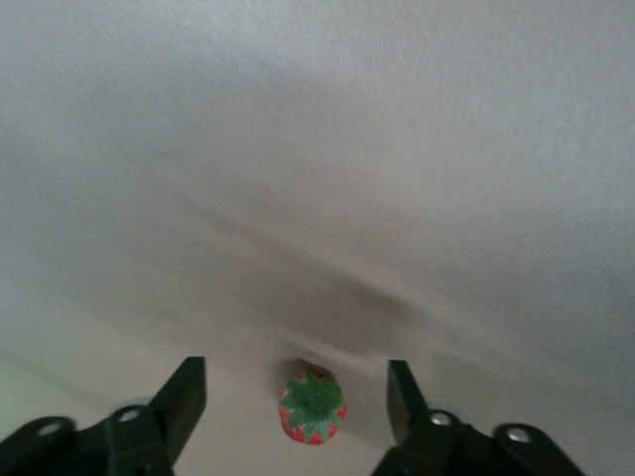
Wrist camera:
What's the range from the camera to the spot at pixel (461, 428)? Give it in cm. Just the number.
10.7

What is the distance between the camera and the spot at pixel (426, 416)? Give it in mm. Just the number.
113

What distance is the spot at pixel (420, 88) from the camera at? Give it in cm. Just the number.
14.2

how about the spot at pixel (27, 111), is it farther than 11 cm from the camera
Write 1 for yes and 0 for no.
1

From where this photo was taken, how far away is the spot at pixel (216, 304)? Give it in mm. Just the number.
187

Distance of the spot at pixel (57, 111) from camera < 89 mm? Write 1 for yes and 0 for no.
0

